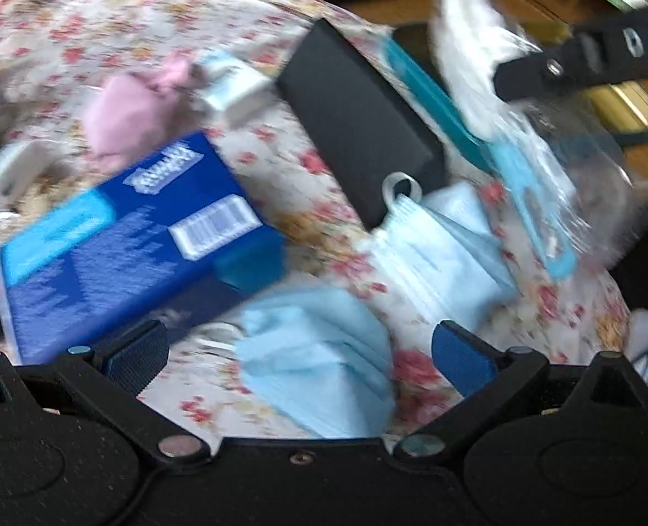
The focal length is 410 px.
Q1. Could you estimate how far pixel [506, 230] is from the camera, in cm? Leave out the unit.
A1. 26.7

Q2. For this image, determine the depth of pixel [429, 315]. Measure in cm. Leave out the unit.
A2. 21.1

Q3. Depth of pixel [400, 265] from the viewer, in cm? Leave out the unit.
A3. 22.2

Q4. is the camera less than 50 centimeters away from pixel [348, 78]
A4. Yes.

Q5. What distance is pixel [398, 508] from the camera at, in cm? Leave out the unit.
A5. 5.0

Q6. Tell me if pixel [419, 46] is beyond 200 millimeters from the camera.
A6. Yes.

